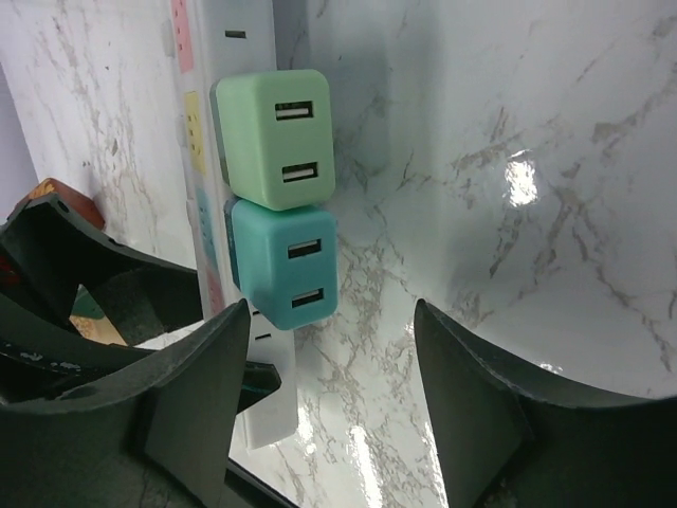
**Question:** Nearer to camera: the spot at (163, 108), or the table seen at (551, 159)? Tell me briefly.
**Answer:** Going with the table seen at (551, 159).

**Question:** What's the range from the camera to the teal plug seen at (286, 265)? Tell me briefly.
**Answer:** Depth: 136 mm.

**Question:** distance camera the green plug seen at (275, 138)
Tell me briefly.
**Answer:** Close to 123 mm.

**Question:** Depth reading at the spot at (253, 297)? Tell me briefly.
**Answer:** 154 mm, roughly.

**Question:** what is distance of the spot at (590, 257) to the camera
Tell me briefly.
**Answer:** 117 mm.

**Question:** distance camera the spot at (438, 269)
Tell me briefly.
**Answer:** Maybe 156 mm.

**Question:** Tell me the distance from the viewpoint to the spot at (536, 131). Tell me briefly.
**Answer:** Depth: 119 mm.

